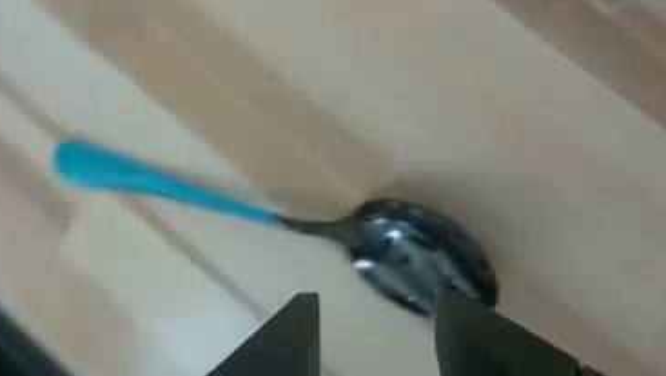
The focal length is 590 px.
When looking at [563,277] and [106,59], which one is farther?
[106,59]

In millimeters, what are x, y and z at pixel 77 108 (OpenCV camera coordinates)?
(-103, -32, 234)

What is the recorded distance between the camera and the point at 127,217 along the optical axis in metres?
0.240

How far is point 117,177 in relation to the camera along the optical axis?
0.756ft

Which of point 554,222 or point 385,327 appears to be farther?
point 385,327

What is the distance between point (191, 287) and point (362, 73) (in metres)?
0.114

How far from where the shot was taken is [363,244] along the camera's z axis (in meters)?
0.195

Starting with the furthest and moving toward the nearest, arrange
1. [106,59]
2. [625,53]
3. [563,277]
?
[106,59] > [563,277] > [625,53]

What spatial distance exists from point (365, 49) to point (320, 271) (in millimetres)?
79

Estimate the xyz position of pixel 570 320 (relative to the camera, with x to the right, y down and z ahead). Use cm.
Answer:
(7.3, 4.1, 18.1)

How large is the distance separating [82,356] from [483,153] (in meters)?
0.214

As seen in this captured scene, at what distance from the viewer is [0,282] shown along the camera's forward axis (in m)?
0.285

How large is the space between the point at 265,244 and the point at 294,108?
0.053 metres

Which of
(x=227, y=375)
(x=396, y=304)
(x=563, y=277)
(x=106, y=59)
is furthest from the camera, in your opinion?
(x=106, y=59)

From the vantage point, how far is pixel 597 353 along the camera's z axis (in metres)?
0.180

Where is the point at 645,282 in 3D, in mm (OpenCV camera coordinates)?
(90, 27, 169)

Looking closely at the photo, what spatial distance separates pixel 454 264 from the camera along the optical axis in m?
0.182

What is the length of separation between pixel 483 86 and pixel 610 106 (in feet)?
0.113

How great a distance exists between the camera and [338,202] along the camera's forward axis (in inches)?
7.92

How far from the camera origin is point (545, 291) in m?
0.181

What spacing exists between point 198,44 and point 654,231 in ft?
0.510

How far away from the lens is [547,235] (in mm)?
177
